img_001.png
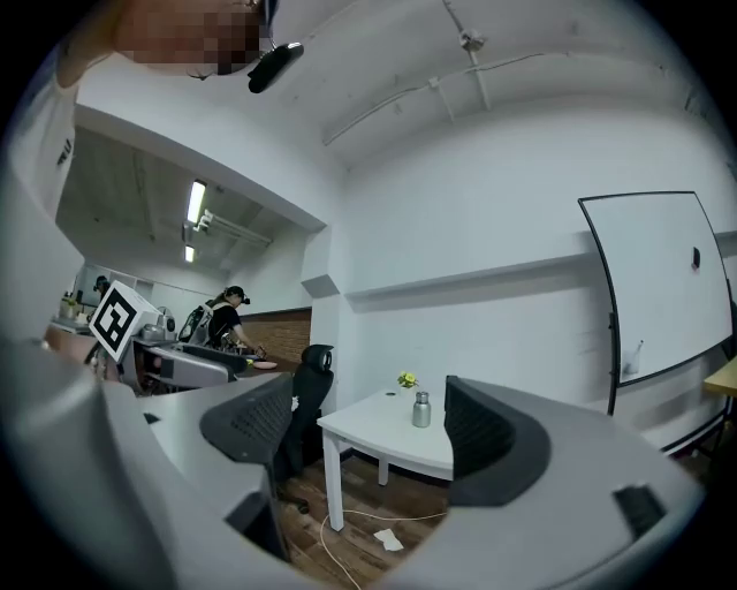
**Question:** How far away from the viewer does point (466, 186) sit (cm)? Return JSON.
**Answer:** {"answer_cm": 103.8}

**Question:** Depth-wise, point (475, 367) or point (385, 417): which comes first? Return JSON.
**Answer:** {"answer": "point (385, 417)"}

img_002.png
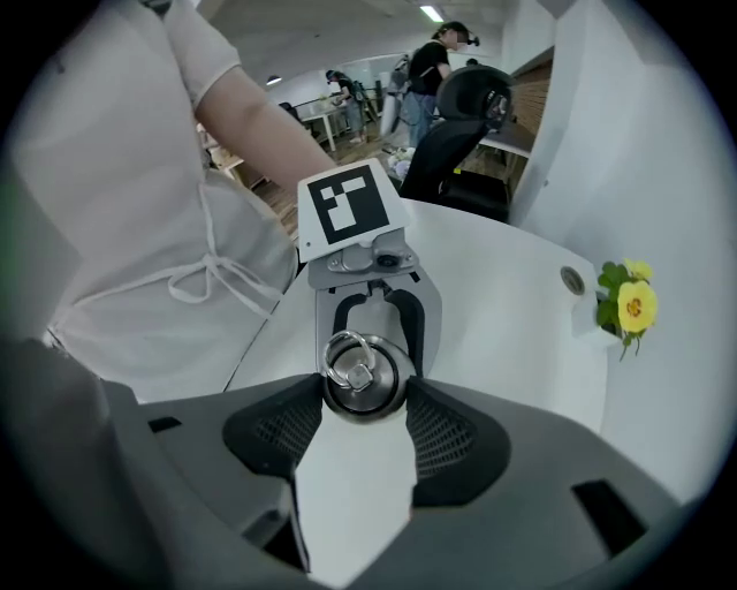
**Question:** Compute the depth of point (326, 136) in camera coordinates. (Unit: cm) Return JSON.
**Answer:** {"answer_cm": 286.8}

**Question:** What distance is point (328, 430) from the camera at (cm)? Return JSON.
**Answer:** {"answer_cm": 19.4}

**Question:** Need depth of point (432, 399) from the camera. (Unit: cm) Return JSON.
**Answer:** {"answer_cm": 6.6}

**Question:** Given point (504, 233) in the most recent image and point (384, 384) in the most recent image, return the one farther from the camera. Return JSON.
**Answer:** {"answer": "point (504, 233) in the most recent image"}

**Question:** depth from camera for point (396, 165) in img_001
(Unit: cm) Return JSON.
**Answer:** {"answer_cm": 148.6}

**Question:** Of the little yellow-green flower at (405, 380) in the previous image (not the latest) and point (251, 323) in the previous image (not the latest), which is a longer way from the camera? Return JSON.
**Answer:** {"answer": "point (251, 323) in the previous image (not the latest)"}

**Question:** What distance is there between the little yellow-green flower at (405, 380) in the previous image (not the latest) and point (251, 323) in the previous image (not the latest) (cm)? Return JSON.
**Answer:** {"answer_cm": 324.2}

